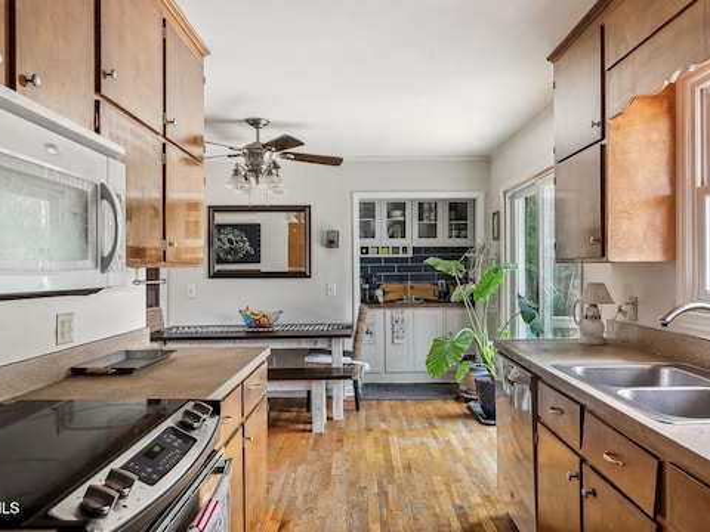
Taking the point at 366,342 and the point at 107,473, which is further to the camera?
the point at 366,342

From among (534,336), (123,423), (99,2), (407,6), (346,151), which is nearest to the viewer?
(123,423)

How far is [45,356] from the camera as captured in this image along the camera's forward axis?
1.81 meters

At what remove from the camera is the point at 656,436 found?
3.92ft

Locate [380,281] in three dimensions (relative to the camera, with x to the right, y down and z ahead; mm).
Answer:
(310, 182, 6168)

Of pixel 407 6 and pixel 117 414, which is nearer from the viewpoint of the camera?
pixel 117 414

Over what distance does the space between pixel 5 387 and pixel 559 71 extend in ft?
8.68

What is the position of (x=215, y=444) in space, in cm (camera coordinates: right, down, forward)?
(-41, 52, 157)

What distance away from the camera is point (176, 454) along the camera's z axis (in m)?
1.22

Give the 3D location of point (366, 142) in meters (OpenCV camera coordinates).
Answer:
(0.10, -1.10, 4.68)

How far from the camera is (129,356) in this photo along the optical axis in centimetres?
225

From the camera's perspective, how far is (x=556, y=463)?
6.21 ft

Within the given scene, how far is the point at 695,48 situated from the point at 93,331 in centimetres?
237

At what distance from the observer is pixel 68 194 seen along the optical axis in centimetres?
133

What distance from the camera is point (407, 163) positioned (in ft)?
17.5

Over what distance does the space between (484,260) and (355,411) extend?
2.02m

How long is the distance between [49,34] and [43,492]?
3.83 feet

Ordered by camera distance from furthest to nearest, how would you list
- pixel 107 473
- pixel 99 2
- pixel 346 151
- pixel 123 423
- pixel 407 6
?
pixel 346 151
pixel 407 6
pixel 99 2
pixel 123 423
pixel 107 473

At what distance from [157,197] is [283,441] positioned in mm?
2312

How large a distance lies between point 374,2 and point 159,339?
3.21 m

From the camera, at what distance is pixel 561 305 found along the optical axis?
3701mm

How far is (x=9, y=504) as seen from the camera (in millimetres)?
901

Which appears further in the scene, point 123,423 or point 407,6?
point 407,6
